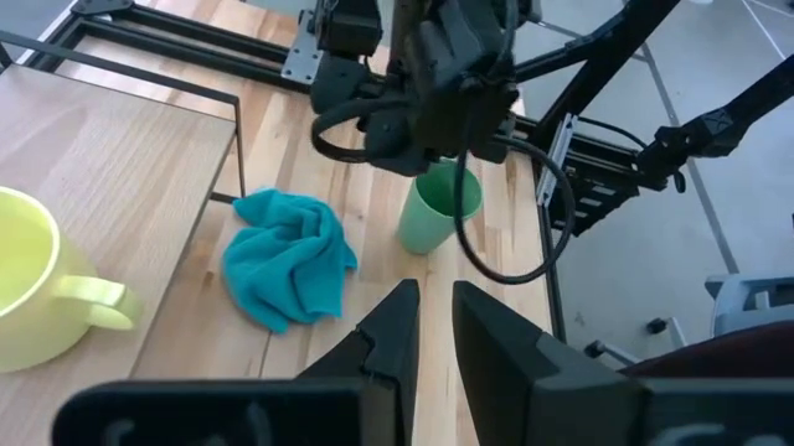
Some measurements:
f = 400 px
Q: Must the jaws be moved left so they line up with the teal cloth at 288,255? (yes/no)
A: yes
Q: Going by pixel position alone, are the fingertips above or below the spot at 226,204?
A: below
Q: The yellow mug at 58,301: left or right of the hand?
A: left
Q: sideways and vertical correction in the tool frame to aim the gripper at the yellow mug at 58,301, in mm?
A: 197 mm left, 57 mm down
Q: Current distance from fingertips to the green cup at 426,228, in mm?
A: 372 mm
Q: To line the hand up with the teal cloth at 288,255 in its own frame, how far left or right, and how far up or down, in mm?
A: 132 mm left, 121 mm down
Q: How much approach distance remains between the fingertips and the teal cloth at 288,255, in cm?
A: 29.8 cm
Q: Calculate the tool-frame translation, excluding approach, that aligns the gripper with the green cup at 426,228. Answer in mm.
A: 19 mm right, 110 mm down
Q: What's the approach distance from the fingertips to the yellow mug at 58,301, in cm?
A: 9.3 cm
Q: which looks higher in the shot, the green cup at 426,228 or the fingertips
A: the green cup at 426,228
